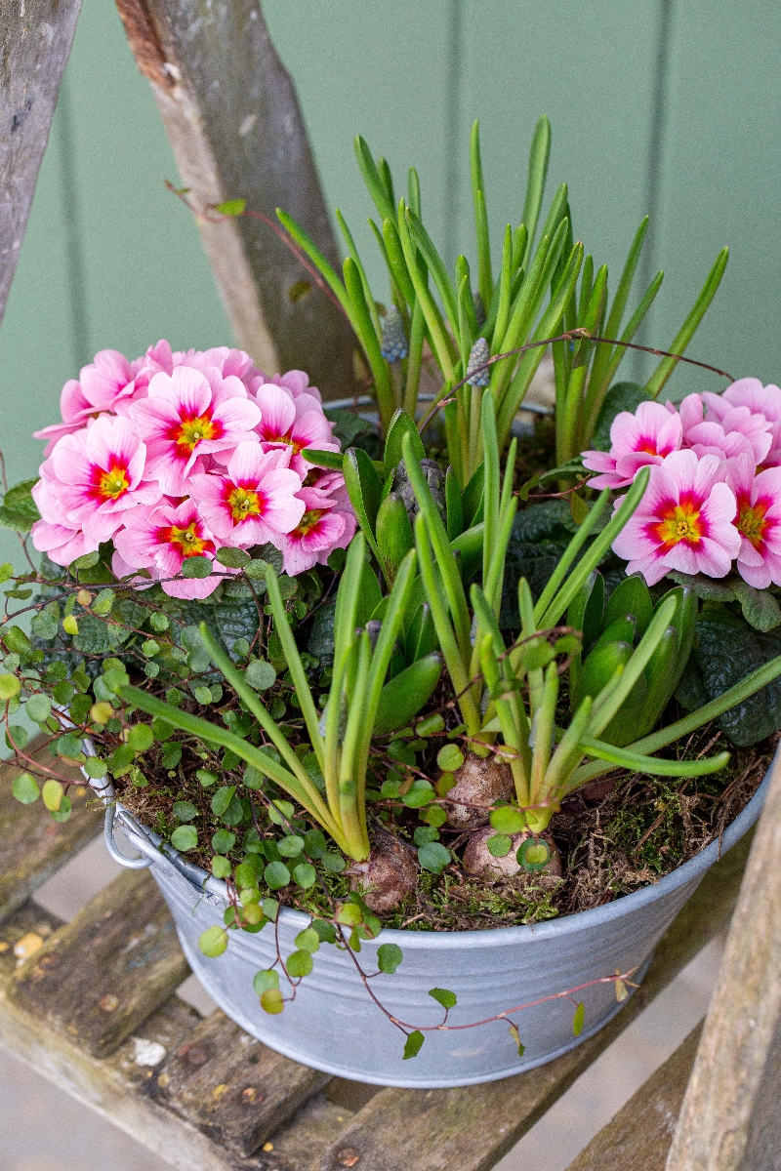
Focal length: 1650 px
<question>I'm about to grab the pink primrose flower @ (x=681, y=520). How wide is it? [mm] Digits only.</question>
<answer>49</answer>
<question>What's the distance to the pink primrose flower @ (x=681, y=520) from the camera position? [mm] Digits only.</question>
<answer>639</answer>
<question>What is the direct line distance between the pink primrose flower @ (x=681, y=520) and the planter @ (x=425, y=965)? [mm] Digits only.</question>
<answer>196</answer>
